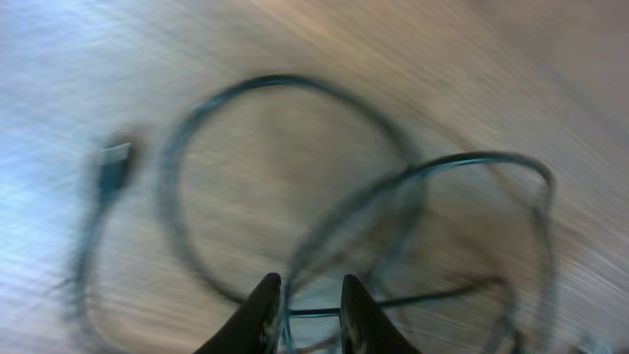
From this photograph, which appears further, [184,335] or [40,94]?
[184,335]

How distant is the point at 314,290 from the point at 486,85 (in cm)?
12.5

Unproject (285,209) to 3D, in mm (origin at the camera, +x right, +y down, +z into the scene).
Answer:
(-13, 14, 138)

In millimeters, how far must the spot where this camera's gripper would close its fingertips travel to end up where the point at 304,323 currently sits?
76

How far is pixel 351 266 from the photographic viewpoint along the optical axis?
0.513ft

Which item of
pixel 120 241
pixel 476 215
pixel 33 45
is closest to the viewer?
pixel 33 45

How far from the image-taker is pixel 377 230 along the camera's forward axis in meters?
0.154

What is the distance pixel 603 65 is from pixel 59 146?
9.52 inches

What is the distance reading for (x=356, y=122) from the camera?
134mm

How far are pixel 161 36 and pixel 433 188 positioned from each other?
5.13 inches

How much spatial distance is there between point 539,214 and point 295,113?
0.498 ft

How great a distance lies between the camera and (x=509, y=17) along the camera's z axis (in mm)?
137

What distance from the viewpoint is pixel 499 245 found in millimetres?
178

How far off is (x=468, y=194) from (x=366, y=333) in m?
0.122

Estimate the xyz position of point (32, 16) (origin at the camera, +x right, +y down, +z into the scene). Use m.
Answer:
(-0.086, -0.049, 0.096)

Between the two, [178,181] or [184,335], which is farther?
[184,335]

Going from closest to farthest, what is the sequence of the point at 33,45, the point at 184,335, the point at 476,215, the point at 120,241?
the point at 33,45 → the point at 120,241 → the point at 184,335 → the point at 476,215

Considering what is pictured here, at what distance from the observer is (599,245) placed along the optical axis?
7.93 inches

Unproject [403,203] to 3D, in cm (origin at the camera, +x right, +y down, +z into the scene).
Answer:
(4.2, 1.2, 15.2)

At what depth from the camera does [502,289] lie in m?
0.191

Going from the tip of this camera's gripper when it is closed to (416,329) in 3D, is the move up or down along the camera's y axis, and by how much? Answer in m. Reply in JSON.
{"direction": "down", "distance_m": 0.054}

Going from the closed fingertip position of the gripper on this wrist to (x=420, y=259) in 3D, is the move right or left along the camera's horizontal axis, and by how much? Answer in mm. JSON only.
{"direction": "right", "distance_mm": 56}

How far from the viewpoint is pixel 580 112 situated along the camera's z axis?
0.535 feet

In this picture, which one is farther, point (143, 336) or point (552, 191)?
point (552, 191)

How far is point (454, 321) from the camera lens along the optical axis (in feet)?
0.619

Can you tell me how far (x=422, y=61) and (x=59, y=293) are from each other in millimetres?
174

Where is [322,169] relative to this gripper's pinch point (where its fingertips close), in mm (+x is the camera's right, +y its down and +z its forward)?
(4, -37, 41)
